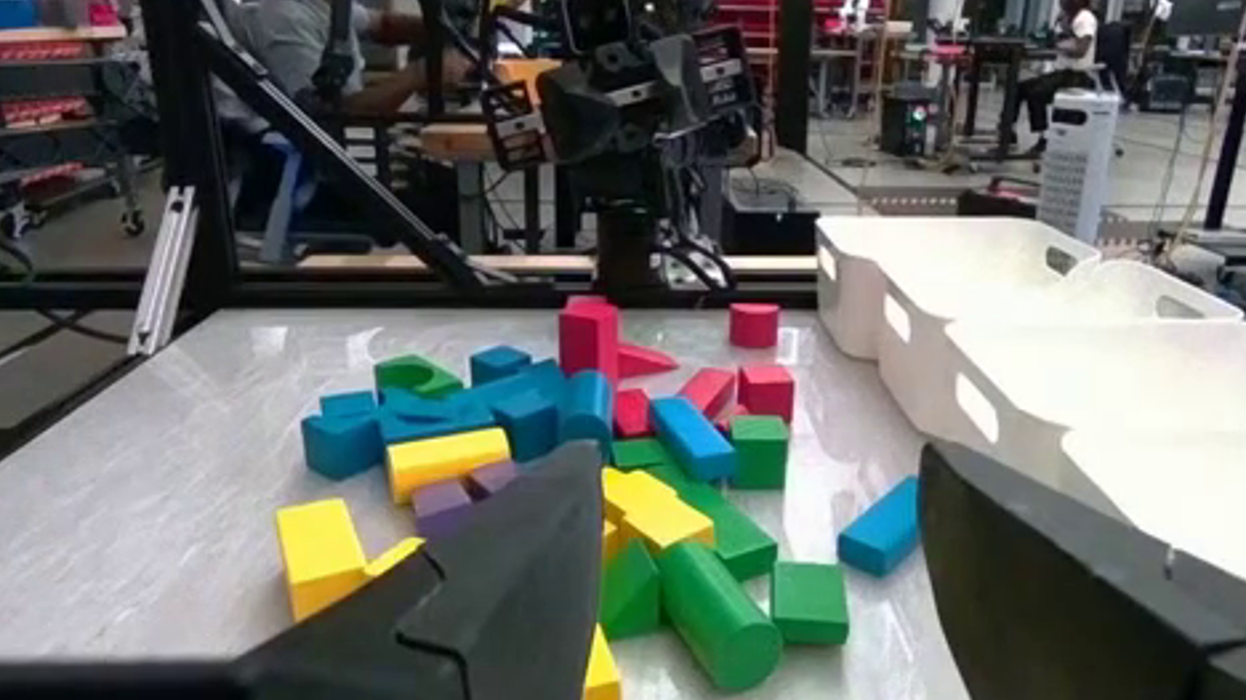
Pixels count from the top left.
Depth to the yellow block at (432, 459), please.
17.3 inches
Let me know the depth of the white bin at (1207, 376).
19.6 inches
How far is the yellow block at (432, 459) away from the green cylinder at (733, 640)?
7.7 inches
